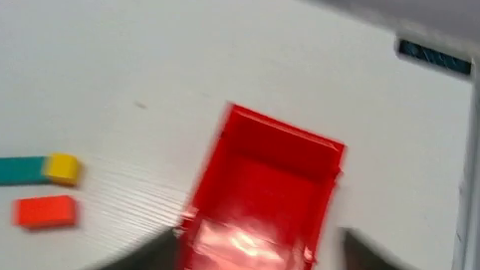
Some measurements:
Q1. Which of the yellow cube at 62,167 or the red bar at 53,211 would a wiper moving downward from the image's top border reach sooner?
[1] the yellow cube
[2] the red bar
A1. 1

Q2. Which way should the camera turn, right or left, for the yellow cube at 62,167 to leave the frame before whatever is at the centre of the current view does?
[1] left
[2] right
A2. 2

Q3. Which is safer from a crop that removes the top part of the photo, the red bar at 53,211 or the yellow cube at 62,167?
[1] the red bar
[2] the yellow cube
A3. 1

